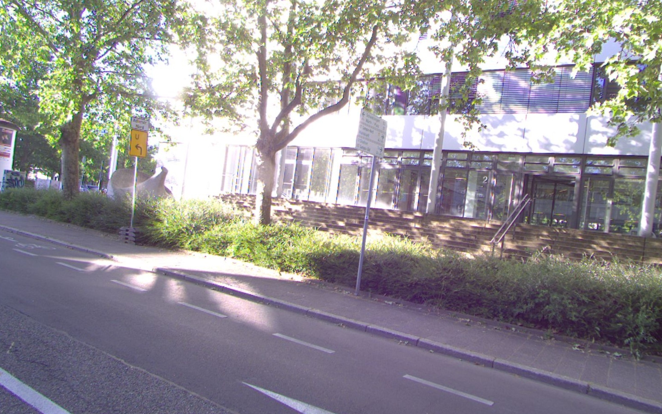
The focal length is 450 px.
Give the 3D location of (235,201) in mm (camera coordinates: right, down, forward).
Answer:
(-4777, -233, 23329)

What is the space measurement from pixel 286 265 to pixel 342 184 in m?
15.9

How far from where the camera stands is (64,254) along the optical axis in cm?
1105

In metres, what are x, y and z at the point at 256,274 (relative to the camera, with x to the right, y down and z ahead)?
(-1.69, 1.50, 10.49)

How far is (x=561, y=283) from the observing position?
24.2ft

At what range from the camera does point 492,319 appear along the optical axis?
7898 millimetres

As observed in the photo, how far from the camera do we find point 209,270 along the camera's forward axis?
1036 centimetres

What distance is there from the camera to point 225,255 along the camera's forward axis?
11.9 m

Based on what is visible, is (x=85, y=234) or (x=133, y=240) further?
(x=85, y=234)

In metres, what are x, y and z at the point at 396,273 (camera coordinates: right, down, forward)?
(1.35, 1.31, 9.22)

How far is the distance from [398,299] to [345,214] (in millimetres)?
10735

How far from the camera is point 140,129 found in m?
13.6

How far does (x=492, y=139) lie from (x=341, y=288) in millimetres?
14177

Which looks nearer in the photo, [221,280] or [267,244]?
[221,280]

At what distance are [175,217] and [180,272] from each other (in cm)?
373

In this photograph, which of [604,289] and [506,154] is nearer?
[604,289]

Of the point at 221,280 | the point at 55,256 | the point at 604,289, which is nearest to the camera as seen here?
the point at 604,289

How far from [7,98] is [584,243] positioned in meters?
54.0

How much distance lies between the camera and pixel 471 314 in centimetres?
814

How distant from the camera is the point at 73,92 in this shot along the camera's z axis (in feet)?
57.9

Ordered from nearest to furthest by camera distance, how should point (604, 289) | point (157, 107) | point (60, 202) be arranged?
point (604, 289) < point (60, 202) < point (157, 107)

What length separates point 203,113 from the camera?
12724mm

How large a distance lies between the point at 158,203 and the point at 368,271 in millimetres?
7339
